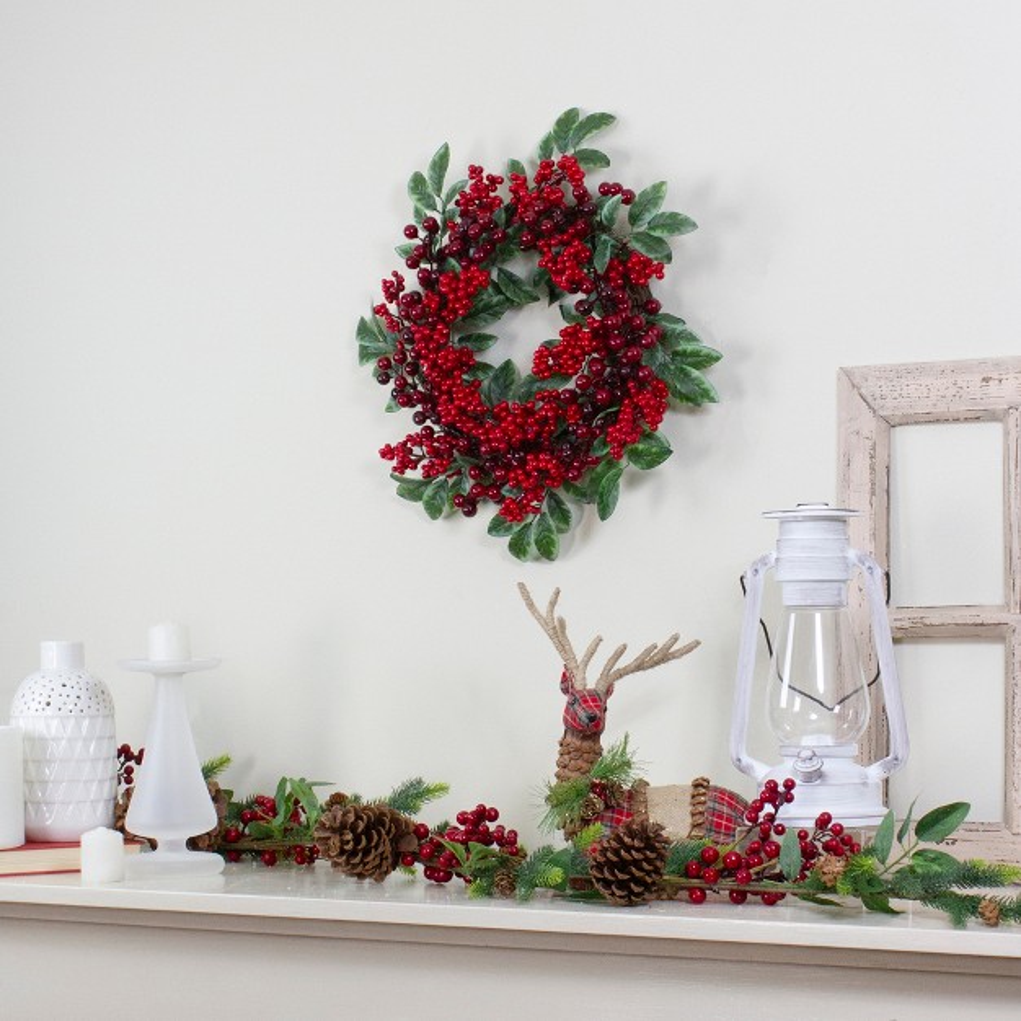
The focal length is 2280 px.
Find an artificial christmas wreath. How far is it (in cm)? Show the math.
Position in the image: (566, 375)
Edge pixels: (511, 552), (566, 111)
Span in the image = √((566 − 511)² + (552 − 111)²) = 444 px
Physical span ≈ 43.2 cm
Distance from the camera = focal length × physical span / span in the image = 2280 × 43.2 / 444 = 221.8 cm
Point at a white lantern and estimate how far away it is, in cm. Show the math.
Position in the image: (819, 671)
Edge pixels: (806, 504), (835, 817)
Span in the image = √((835 − 806)² + (817 − 504)²) = 314 px
Physical span ≈ 27.9 cm
Distance from the camera = focal length × physical span / span in the image = 2280 × 27.9 / 314 = 202.6 cm
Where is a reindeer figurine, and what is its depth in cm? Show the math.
Position in the image: (586, 693)
Edge pixels: (558, 589), (583, 775)
Span in the image = √((583 − 558)² + (775 − 589)²) = 188 px
Physical span ≈ 17.2 cm
Distance from the camera = focal length × physical span / span in the image = 2280 × 17.2 / 188 = 208.6 cm
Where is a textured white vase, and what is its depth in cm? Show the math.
Position in the image: (66, 746)
Edge pixels: (61, 641), (70, 839)
Span in the image = √((70 − 61)² + (839 − 641)²) = 198 px
Physical span ≈ 18.8 cm
Distance from the camera = focal length × physical span / span in the image = 2280 × 18.8 / 198 = 216.5 cm
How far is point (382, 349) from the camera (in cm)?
229.0
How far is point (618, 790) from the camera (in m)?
2.055
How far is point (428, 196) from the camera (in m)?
2.279
